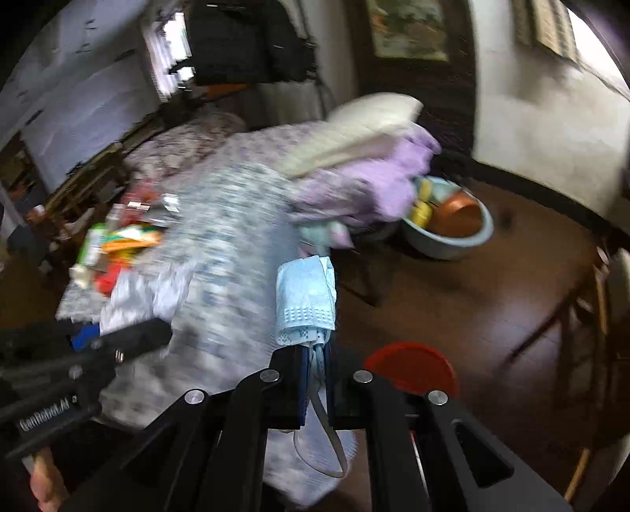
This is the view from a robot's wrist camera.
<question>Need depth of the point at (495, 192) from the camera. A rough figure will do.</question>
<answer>Its depth is about 41 inches.</answer>
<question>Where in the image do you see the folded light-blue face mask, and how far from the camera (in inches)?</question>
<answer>(305, 299), 4 inches</answer>
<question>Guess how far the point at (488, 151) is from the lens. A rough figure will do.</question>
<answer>Its depth is about 39 inches.</answer>
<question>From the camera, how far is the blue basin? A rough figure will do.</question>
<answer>Depth: 29 inches.</answer>
